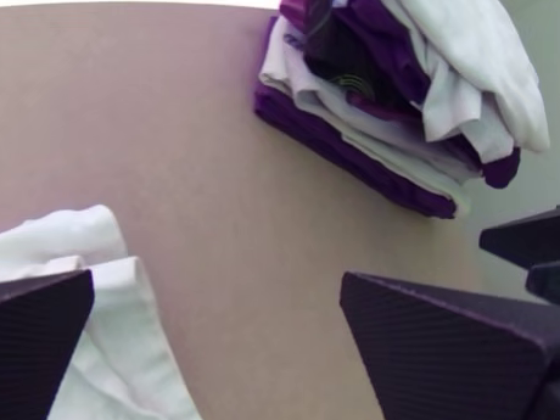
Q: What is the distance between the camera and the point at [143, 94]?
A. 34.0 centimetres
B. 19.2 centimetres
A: A
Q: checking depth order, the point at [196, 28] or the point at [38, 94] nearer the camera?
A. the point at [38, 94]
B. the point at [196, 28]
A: A
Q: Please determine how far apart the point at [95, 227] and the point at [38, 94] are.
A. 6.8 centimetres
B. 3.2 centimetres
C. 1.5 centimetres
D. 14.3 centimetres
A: D
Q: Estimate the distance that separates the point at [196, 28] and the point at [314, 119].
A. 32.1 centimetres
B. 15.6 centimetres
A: B
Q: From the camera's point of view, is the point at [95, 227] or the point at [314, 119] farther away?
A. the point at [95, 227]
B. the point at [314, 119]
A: B
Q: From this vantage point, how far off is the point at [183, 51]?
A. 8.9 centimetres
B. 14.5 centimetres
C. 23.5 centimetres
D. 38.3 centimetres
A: D
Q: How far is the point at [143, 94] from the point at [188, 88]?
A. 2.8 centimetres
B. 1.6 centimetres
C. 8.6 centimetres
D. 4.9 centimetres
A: D
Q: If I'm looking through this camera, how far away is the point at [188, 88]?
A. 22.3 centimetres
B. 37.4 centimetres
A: B
